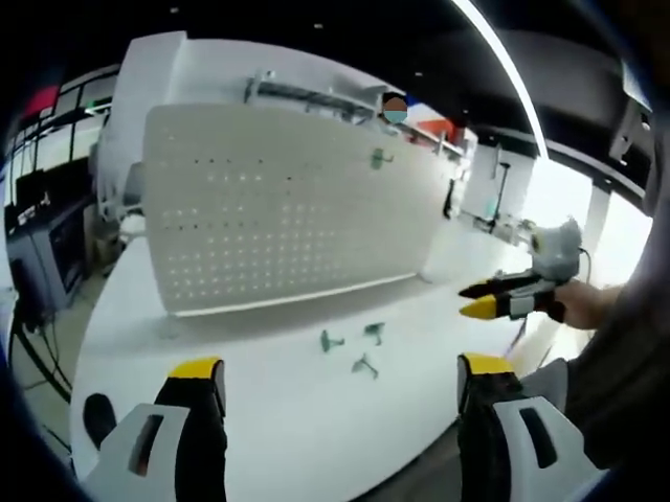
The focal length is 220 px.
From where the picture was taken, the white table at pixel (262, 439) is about 193 mm away.
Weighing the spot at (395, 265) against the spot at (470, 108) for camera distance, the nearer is the spot at (395, 265).
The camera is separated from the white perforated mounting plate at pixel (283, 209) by 371 mm.
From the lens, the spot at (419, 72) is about 2235 mm away.
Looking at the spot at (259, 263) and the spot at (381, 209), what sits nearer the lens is the spot at (259, 263).
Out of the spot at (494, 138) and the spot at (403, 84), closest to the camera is the spot at (403, 84).
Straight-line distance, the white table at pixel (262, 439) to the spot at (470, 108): 4700 mm.
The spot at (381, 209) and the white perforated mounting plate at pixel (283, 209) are 226 mm apart.
